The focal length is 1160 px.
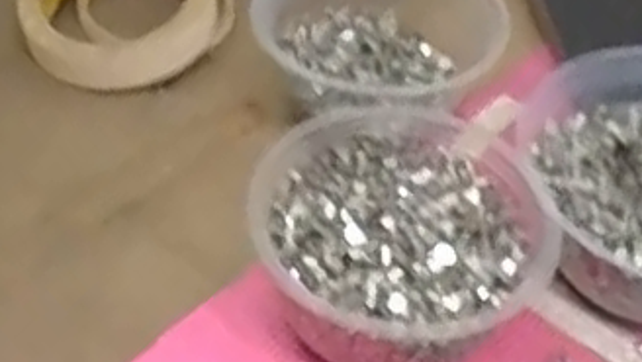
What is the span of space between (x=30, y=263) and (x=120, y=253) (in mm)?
39

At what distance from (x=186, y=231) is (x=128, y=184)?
0.041 m

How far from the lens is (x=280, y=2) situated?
1.799 feet

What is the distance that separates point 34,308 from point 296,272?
12.6 centimetres

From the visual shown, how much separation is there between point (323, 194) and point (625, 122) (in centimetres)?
15.3

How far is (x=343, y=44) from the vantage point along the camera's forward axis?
1.857 ft

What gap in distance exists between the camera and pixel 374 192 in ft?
1.493

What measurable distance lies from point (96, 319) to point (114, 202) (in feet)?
0.223

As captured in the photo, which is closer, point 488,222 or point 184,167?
point 488,222

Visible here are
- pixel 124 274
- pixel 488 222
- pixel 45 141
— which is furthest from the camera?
pixel 45 141

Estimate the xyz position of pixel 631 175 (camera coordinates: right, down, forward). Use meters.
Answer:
(0.134, -0.003, 0.506)

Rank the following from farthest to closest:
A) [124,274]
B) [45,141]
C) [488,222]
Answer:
[45,141], [124,274], [488,222]

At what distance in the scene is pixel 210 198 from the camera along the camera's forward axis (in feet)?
1.751

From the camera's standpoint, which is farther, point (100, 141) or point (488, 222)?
point (100, 141)

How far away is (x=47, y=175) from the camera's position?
1.774ft

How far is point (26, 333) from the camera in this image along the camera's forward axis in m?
0.478

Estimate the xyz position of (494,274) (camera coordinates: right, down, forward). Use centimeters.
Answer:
(6.5, 3.5, 43.9)

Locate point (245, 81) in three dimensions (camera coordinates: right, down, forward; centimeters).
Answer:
(-3.8, -5.0, 58.5)

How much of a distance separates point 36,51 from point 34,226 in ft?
0.357

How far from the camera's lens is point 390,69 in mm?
557

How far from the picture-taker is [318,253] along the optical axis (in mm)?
434

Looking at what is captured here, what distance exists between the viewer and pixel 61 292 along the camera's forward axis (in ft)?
1.618

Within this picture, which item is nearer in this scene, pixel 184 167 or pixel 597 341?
pixel 597 341
